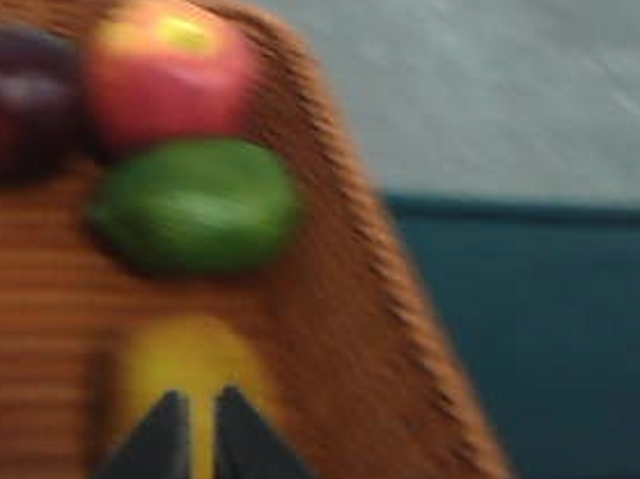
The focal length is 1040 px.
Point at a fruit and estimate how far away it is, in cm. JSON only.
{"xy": [193, 205], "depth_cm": 38.5}
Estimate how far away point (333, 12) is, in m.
0.642
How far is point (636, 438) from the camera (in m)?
0.440
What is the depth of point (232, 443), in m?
0.106
